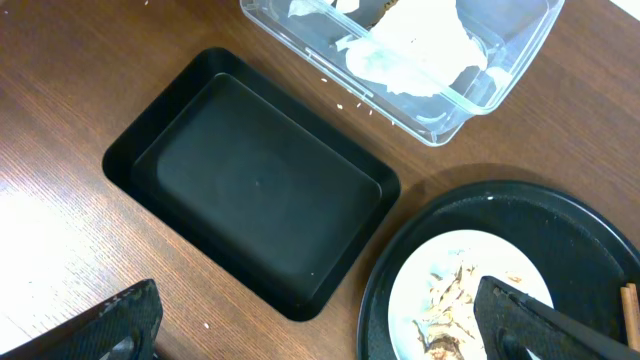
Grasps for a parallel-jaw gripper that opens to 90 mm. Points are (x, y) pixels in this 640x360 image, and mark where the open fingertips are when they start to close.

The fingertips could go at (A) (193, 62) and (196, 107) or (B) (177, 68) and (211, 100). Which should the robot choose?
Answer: B

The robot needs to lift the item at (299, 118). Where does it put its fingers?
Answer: [[298, 132], [316, 110]]

